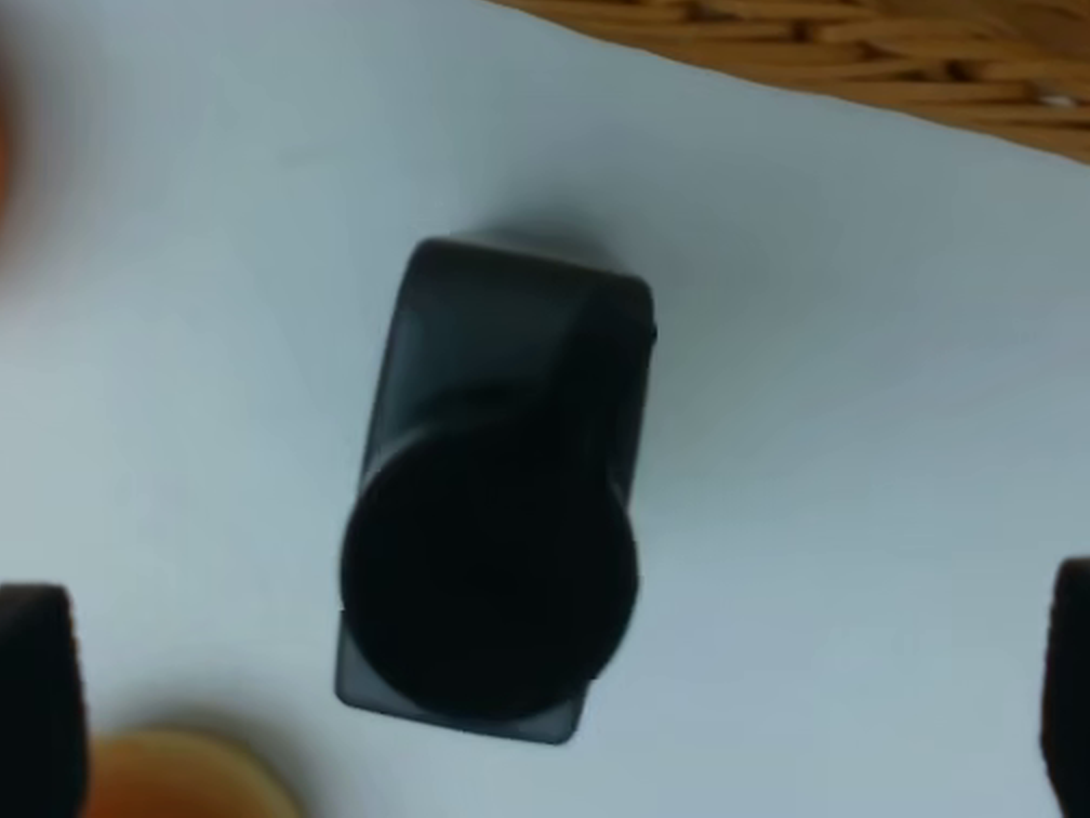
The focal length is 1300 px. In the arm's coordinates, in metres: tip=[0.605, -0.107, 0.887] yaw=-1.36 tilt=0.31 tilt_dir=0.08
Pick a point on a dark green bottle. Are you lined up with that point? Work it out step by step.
Dark green bottle: pixel (494, 496)
Spot straight below the gripper: (552, 575)
Error right in the picture ≈ -0.006 m
Error up in the picture ≈ 0.009 m
Picture right, in the arm's axes = (cos(yaw), sin(yaw)) = (cos(-1.36), sin(-1.36)) = (0.209, -0.978)
Picture up, in the arm's axes = (-sin(yaw), cos(yaw)) = (0.978, 0.209)
Move = error right * picture right + error up * picture up = -0.006 * (0.209, -0.978) + 0.009 * (0.978, 0.209) = (0.008, 0.008) m
New position = tip + move = (0.605, -0.107) + (0.008, 0.008) = (0.613, -0.099) m
Length of the move = sqrt(0.008^2 + 0.008^2) = 0.011 m
Lined up (within 0.02 m)? 0.011 < 0.02, so yes
